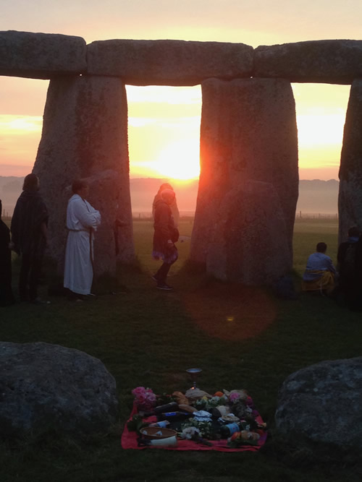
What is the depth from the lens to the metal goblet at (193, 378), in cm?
703.5
